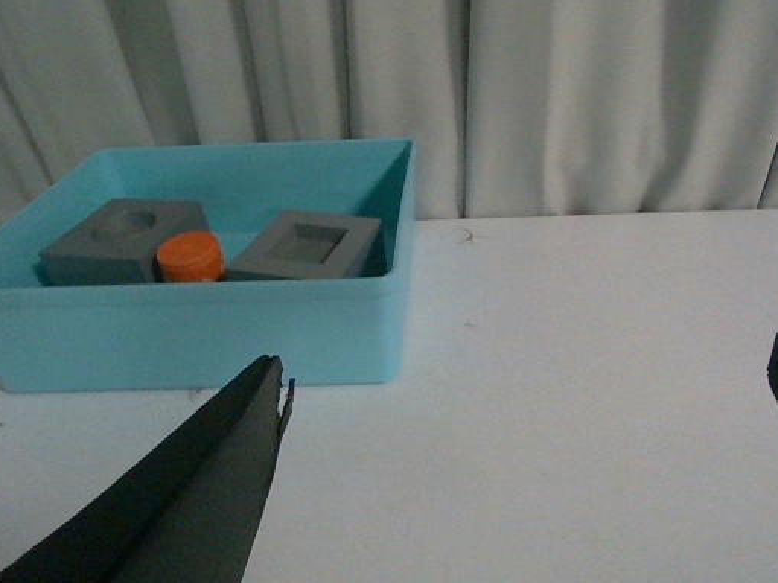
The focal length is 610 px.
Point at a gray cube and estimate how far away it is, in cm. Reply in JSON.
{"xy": [305, 244], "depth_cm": 48.7}
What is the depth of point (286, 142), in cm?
60.3
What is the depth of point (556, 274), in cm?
56.8
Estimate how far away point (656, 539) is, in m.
0.35
